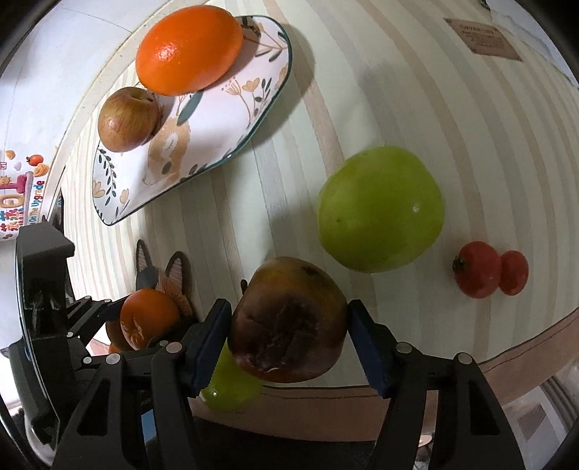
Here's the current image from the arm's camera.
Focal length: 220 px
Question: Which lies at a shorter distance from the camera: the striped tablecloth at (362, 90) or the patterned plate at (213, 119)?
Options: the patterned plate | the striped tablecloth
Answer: the striped tablecloth

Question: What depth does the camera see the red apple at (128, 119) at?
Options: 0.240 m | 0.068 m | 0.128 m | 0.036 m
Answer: 0.128 m

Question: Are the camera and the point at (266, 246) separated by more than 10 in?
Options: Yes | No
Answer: No

